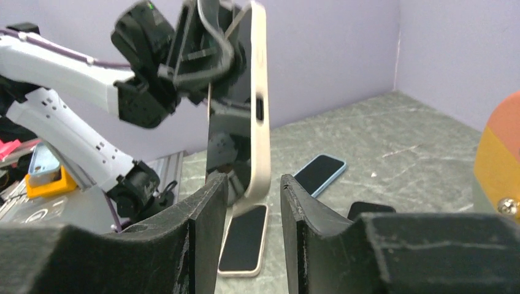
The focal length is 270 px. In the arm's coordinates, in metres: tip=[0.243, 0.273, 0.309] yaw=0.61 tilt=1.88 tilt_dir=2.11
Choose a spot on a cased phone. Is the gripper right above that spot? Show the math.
Cased phone: pixel (248, 116)
Spot straight below the gripper: (254, 179)
Error right in the picture ≈ 0.002 m
Error up in the picture ≈ 0.027 m
Picture right, in the arm's axes = (cos(yaw), sin(yaw)) = (cos(0.61), sin(0.61)) = (0.820, 0.573)
Picture up, in the arm's axes = (-sin(yaw), cos(yaw)) = (-0.573, 0.820)
Move = error right · picture right + error up · picture up = 0.002 · (0.820, 0.573) + 0.027 · (-0.573, 0.820) = (-0.014, 0.023) m
New position = tip + move = (0.243, 0.273) + (-0.014, 0.023) = (0.229, 0.296) m
Length of the move = √((-0.014)² + 0.023²) = 0.027 m
Lined up (within 0.02 m)? 0.027 ≥ 0.02, so no
